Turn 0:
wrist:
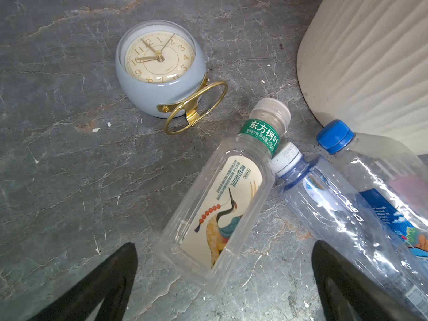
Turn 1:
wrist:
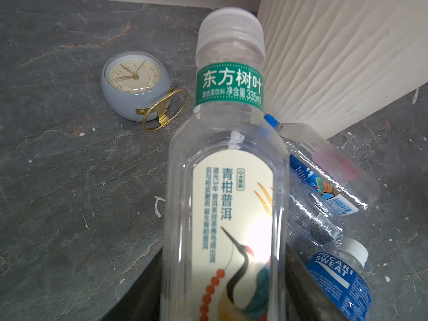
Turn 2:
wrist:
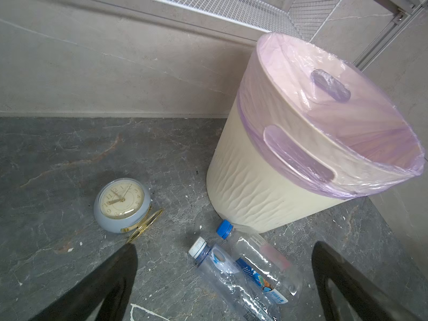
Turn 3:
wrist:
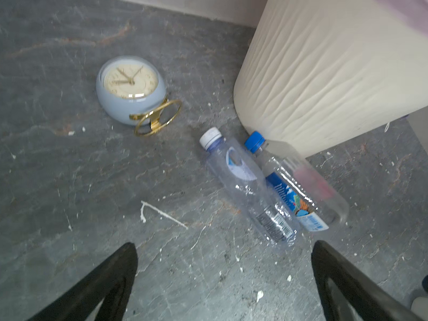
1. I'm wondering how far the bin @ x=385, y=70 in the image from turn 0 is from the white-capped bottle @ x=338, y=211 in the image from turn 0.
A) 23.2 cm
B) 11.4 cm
B
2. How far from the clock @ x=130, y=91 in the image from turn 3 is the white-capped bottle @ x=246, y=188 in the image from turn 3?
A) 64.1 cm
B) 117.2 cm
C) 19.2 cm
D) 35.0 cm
C
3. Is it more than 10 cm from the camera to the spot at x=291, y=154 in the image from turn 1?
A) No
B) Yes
B
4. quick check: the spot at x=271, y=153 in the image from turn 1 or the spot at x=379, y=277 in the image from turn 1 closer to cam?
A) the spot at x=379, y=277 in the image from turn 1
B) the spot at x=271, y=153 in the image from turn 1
B
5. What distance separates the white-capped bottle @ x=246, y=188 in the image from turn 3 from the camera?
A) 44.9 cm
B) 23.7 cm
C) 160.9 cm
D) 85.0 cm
B
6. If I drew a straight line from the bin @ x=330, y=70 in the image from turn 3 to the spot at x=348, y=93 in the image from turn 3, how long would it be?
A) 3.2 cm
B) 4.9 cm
A
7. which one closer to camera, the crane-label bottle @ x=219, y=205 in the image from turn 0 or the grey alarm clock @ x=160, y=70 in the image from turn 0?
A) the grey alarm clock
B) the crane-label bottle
B
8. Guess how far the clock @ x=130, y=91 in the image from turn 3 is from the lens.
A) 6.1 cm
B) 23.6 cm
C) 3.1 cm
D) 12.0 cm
B
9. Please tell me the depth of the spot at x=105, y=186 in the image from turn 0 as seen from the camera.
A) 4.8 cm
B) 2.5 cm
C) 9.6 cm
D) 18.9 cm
D
